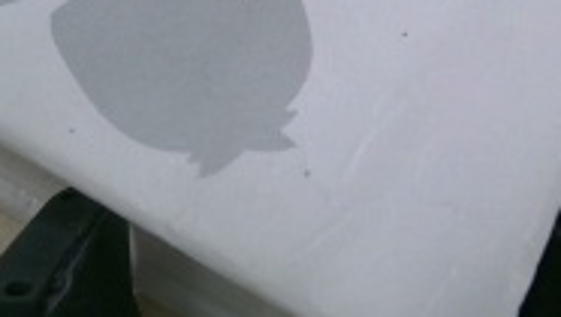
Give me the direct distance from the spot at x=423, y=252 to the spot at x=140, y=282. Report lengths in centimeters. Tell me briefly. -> Straight line: 4.5 cm.
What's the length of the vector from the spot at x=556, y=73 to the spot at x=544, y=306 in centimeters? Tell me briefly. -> I get 3.0 cm.
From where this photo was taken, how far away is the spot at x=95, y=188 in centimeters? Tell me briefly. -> Roughly 7.9 cm.
